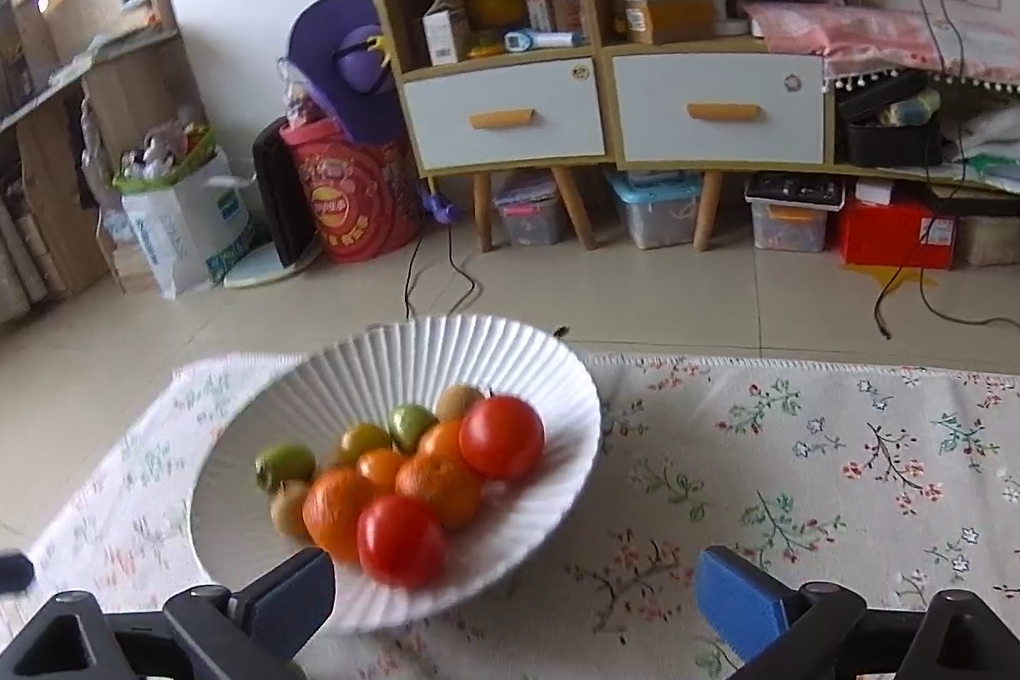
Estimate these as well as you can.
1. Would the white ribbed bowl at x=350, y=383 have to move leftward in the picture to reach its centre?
no
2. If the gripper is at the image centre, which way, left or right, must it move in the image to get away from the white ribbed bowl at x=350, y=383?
right
